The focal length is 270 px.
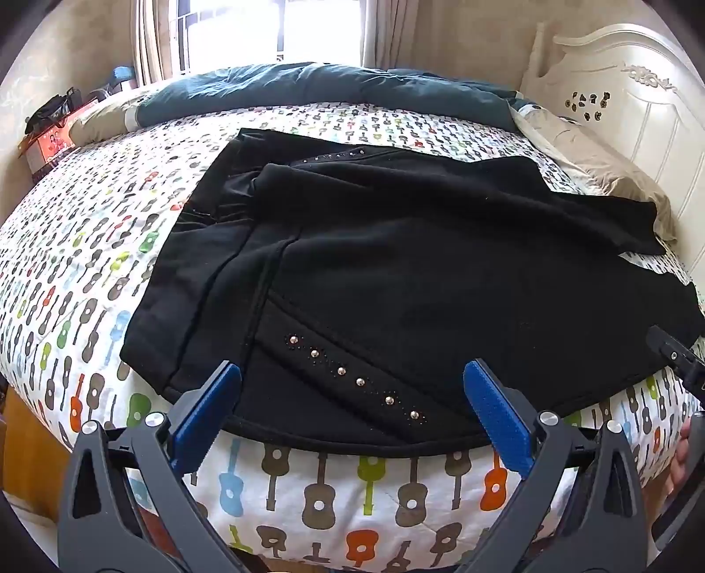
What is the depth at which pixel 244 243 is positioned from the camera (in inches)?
7.99

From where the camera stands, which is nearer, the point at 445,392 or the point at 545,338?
the point at 445,392

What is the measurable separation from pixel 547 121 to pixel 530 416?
81.8cm

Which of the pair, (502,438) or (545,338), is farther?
(545,338)

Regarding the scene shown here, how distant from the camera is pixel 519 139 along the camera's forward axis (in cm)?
58.6

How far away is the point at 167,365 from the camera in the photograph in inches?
5.04

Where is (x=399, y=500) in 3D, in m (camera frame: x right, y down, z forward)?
(0.025, 0.114, 0.109)

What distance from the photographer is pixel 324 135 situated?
0.417m

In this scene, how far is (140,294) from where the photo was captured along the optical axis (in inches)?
6.77

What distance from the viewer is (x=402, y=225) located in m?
0.218

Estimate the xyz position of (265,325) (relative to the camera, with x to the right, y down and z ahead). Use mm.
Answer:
(-53, 24, 157)

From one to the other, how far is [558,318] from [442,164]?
0.237 meters

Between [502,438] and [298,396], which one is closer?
[502,438]

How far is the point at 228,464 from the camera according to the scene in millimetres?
112

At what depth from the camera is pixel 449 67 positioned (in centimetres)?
109.7

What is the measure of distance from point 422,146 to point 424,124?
16.1 cm

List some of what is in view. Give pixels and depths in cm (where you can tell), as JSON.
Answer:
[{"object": "pants", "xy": [397, 273], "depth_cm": 18.9}, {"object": "bed", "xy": [317, 489], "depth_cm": 11.1}, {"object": "pillow", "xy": [608, 176]}]

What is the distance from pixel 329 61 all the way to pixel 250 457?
1.761 m
